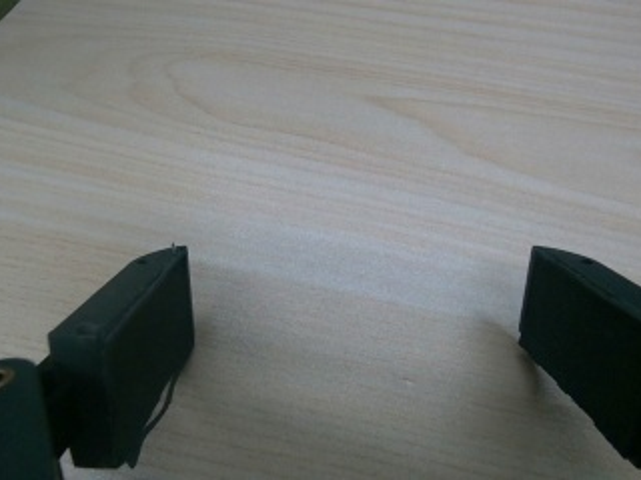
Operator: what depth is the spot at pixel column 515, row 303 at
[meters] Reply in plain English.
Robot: In this image, the depth of the spot at pixel column 515, row 303 is roughly 0.110 m.
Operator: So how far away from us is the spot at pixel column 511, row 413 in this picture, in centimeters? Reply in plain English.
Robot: The camera sees the spot at pixel column 511, row 413 at a depth of 9.7 cm.
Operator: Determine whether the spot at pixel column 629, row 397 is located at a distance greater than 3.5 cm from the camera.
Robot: yes
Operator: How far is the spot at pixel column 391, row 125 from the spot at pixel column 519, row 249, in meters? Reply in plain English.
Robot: The distance of the spot at pixel column 391, row 125 from the spot at pixel column 519, row 249 is about 0.055 m.
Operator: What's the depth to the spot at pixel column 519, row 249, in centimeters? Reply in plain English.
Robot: Relative to the camera, the spot at pixel column 519, row 249 sits at a depth of 11.8 cm.
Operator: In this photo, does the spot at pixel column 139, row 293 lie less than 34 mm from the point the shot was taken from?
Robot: no
